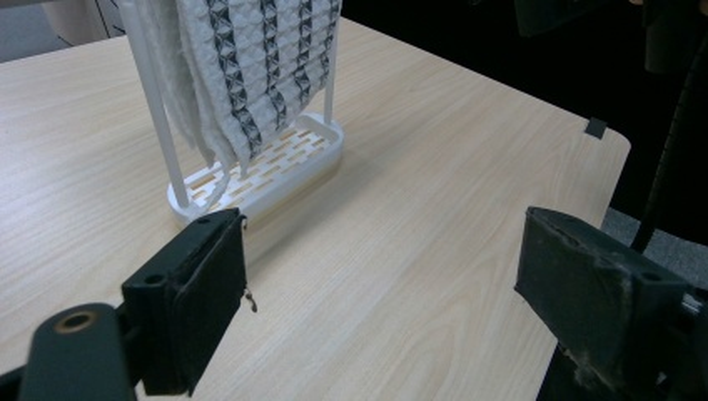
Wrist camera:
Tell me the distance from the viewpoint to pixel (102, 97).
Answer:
Roughly 37.7 centimetres.
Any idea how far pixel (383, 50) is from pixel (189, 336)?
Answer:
Roughly 54.8 centimetres in a straight line.
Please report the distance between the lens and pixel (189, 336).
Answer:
6.7 centimetres from the camera.
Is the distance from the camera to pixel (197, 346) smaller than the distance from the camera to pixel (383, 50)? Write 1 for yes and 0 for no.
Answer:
1
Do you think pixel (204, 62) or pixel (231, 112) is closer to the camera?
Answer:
Pixel (204, 62) is in front.
